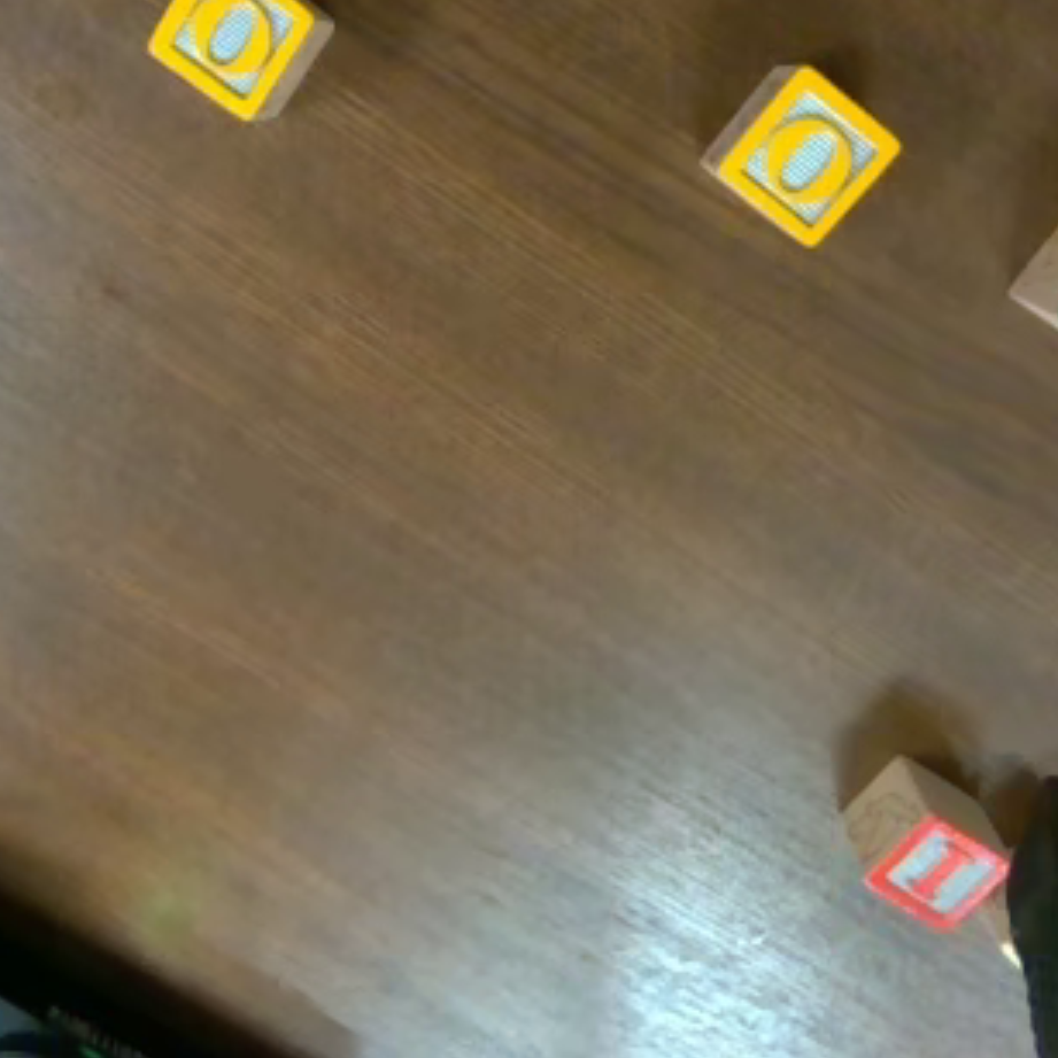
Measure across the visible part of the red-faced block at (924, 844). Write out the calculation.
True size ≈ 3.9 cm
Opposite edges: (876, 893), (971, 798)
Size in pixels = √((971 - 876)² + (893 - 798)²) = 134 px
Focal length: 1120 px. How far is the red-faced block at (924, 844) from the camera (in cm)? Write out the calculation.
Depth = focal length × true size / size in pixels = 1120 × 3.9 / 134 = 32.6 cm
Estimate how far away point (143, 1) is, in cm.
29.4
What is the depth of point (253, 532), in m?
0.340
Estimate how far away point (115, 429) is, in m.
0.335
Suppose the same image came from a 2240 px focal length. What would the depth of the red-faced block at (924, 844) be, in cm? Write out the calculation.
Depth = focal length × true size / size in pixels = 2240 × 3.9 / 134 = 65.2 cm
